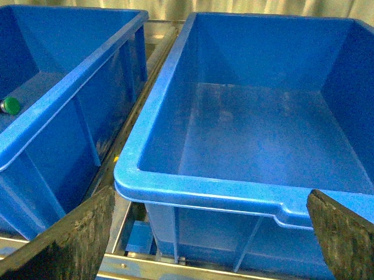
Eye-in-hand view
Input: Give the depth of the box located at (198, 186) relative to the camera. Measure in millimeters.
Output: The box located at (198, 186) sits about 153 mm away.
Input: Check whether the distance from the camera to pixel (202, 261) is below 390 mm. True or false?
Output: True
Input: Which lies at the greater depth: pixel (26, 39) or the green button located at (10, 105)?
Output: I think pixel (26, 39).
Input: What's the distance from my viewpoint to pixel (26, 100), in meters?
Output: Depth: 0.537 m.
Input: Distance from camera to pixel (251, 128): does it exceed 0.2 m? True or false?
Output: True
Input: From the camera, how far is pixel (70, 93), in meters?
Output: About 0.255 m.
